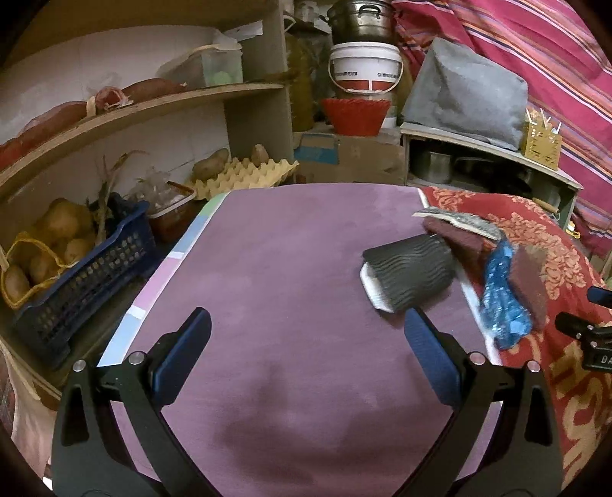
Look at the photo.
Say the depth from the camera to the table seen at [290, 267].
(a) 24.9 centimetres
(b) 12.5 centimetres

a

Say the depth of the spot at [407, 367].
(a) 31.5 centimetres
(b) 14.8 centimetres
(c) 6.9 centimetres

b

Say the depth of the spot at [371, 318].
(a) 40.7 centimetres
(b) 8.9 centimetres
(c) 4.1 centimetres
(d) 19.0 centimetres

d

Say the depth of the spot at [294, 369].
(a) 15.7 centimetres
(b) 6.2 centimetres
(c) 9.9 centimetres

a

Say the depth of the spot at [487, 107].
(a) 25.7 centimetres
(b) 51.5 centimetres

b

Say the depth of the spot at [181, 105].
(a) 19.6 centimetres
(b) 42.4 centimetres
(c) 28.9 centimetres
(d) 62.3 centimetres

b

